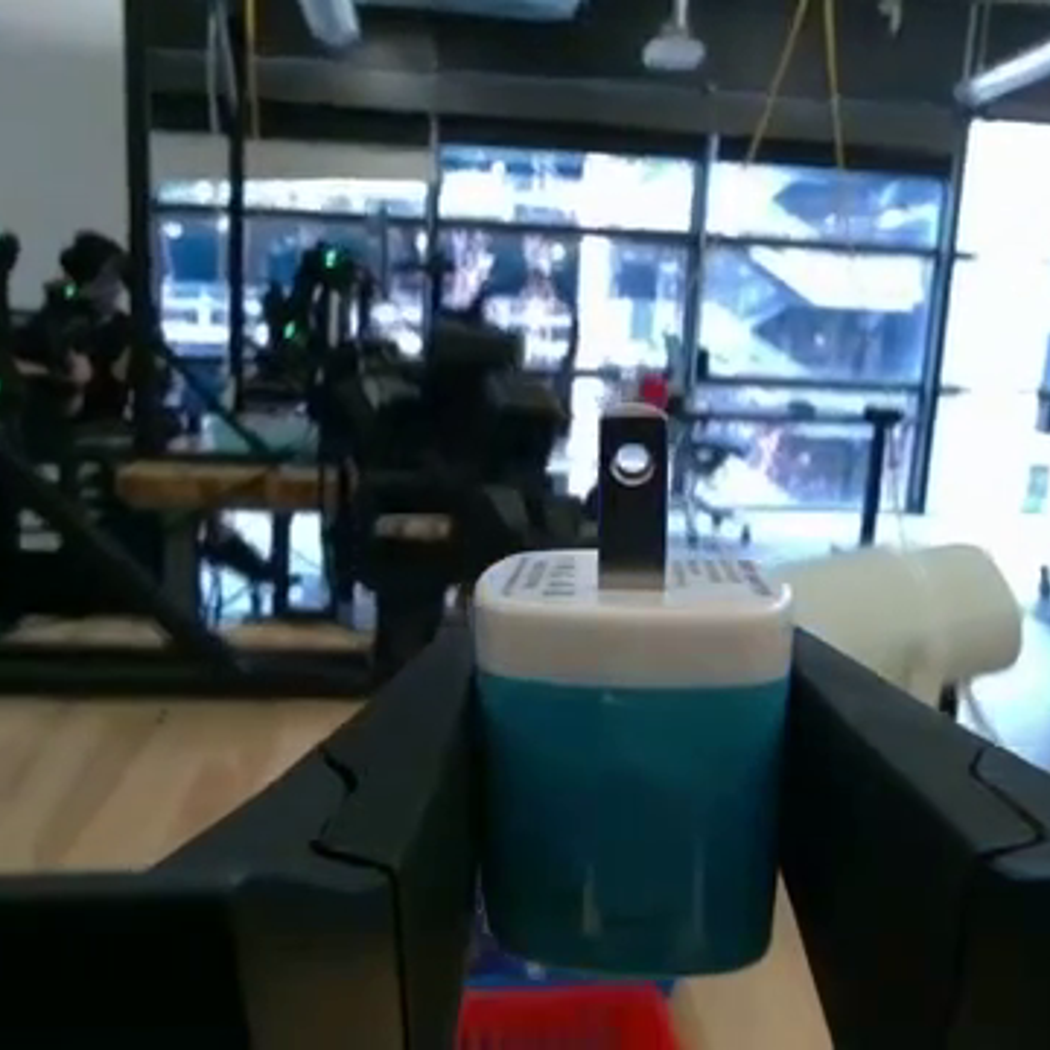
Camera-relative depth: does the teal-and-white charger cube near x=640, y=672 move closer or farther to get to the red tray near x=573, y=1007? Farther.
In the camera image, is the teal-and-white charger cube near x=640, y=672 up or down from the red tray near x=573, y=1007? Up.
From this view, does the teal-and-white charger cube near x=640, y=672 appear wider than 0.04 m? No.
